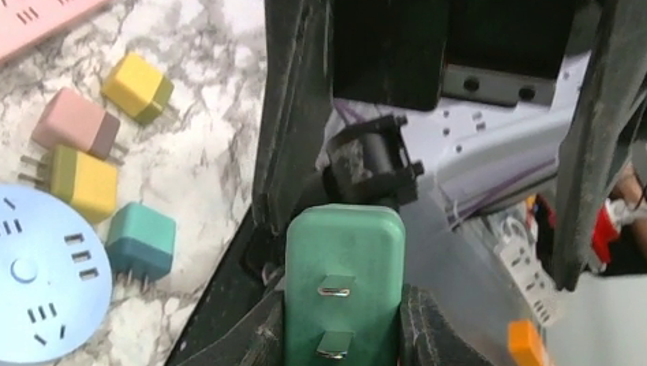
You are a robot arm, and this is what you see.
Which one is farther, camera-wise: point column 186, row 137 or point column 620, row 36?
point column 186, row 137
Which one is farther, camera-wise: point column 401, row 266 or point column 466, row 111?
point column 466, row 111
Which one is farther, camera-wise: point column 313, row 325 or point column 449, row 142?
point column 449, row 142
